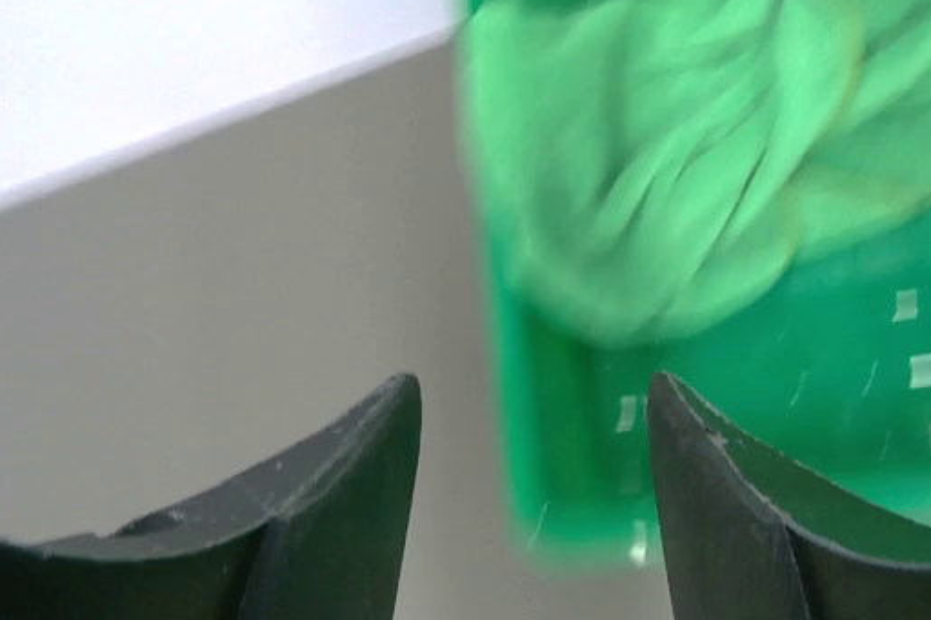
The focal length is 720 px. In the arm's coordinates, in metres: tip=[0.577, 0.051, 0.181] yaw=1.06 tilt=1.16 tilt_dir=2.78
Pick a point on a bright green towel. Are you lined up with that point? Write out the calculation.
Bright green towel: at (733, 122)
Going straight down, the gripper lands at: (654, 434)
Offset right in the picture ≈ 0.041 m
Offset up in the picture ≈ 0.103 m
Picture right, in the arm's axes = (cos(yaw), sin(yaw)) = (cos(1.06), sin(1.06)) = (0.489, 0.872)
Picture up, in the arm's axes = (-sin(yaw), cos(yaw)) = (-0.872, 0.489)
Move = offset right * picture right + offset up * picture up = 0.041 * (0.489, 0.872) + 0.103 * (-0.872, 0.489) = (-0.070, 0.086) m
New position = tip + move = (0.577, 0.051) + (-0.070, 0.086) = (0.507, 0.137) m
Length of the move = sqrt((-0.070)^2 + 0.086^2) = 0.111 m
Lined up (within 0.02 m)? 0.111 >= 0.02, so no
